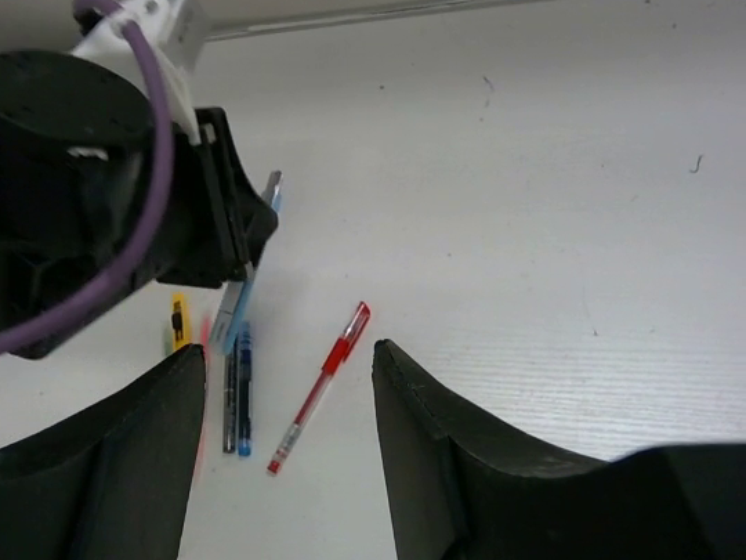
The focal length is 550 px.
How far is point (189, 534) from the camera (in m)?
0.394
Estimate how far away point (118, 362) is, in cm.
48.8
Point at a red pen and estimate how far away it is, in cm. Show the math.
Position in the image: (340, 353)
Endpoints: (269, 471), (367, 307)
Apparent span = √((367 - 269)² + (471 - 307)²) = 191 px
True span ≈ 14.8 cm
Depth = focal length · true span / apparent span = 550 · 14.8 / 191 = 42.6 cm
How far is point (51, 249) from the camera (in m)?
0.199
